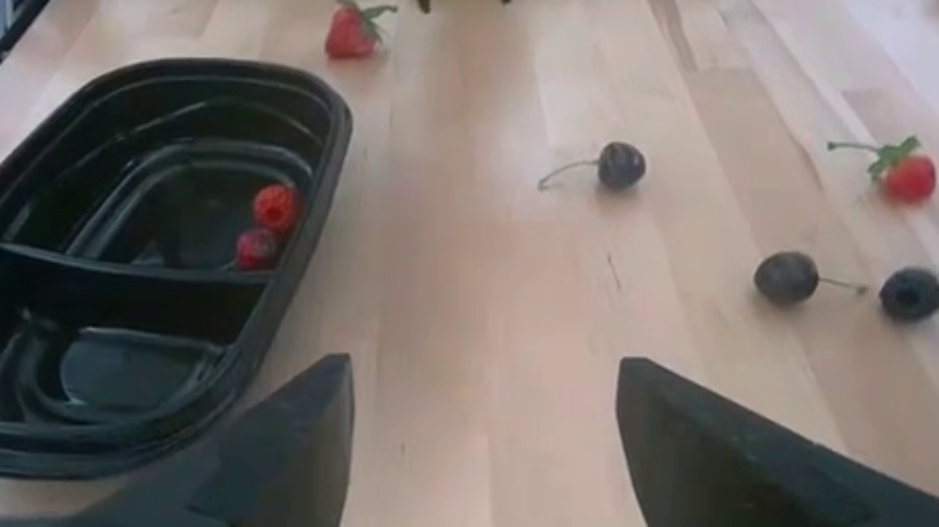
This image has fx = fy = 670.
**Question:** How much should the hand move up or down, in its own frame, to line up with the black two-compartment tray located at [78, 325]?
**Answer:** In gripper coordinates, the vertical correction needed to align with the black two-compartment tray located at [78, 325] is 60 mm down.

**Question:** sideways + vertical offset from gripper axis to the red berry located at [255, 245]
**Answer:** To center the red berry located at [255, 245] on the tool axis, the gripper moves 94 mm to the left and 35 mm down.

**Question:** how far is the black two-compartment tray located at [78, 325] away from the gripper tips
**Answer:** I estimate 249 mm.

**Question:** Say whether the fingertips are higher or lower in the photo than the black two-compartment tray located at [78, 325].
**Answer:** The fingertips are lower in the photo.

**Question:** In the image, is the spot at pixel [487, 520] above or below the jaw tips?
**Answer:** In the image, the spot at pixel [487, 520] is below the jaw tips.

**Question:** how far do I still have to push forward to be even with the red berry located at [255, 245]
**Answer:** Close to 218 mm.

